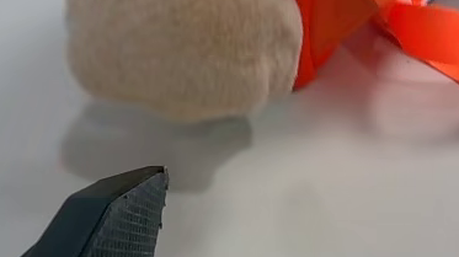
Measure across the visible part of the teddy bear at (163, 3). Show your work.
Real size ≈ 7.5 cm
Edge pixels: (67, 3), (295, 3)
Size in pixels = 295 − 67 = 228 px
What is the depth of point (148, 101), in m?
0.161
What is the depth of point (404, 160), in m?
0.216
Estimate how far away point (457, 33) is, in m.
0.214
